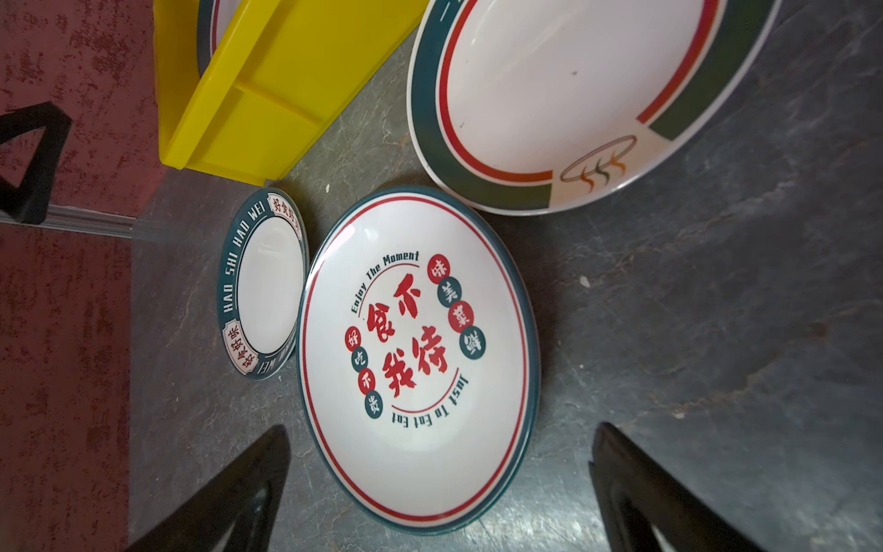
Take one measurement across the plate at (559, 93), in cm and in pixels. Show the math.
Actual span ≈ 16.2 cm
Edge pixels: (407, 107), (719, 107)
Span in pixels = 719 - 407 = 312 px
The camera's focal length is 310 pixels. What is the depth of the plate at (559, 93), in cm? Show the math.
Depth = focal length * actual span / span in pixels = 310 * 16.2 / 312 = 16.1 cm
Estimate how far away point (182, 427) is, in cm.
43.8
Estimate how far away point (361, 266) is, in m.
0.23
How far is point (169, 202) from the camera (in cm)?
55.3
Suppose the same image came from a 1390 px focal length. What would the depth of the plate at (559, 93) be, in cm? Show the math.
Depth = focal length * actual span / span in pixels = 1390 * 16.2 / 312 = 72.2 cm
